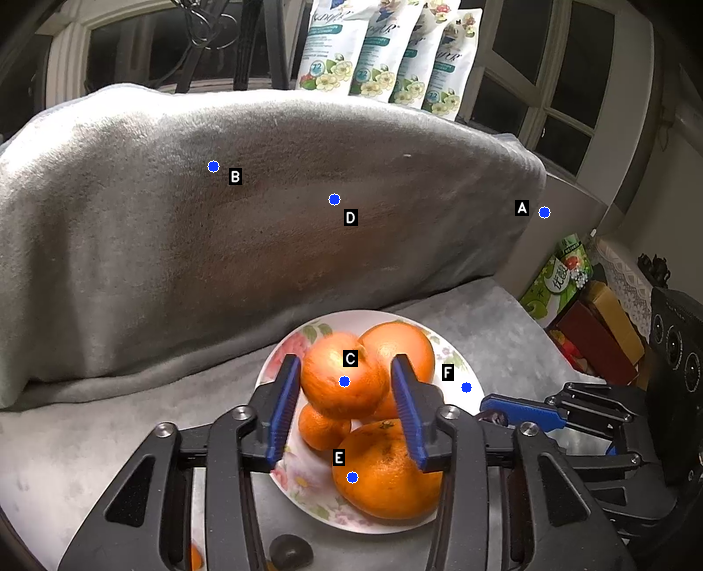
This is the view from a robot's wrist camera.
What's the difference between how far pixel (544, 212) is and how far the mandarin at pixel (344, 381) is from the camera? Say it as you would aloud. twenty-six centimetres
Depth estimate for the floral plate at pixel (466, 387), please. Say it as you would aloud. twenty centimetres
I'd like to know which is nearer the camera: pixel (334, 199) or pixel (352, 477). pixel (352, 477)
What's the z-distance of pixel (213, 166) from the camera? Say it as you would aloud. eleven centimetres
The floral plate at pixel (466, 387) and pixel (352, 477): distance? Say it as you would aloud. thirteen centimetres
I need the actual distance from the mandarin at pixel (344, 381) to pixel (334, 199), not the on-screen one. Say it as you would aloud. eleven centimetres
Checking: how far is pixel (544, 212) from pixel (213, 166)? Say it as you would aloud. forty-eight centimetres
